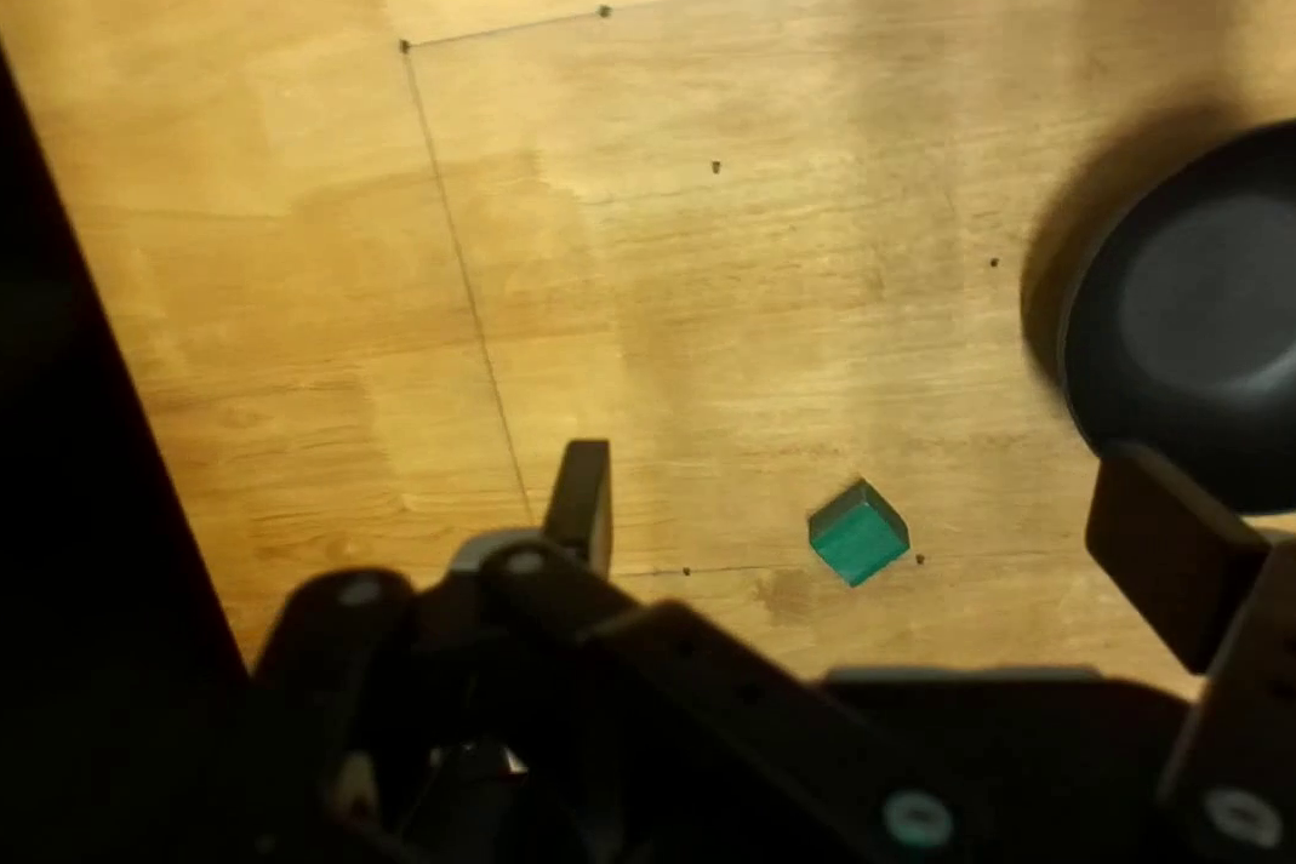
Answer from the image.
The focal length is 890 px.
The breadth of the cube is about 5.5 cm.
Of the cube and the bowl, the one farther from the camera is the cube.
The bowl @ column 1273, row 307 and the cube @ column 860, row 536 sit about 25.0 cm from each other.
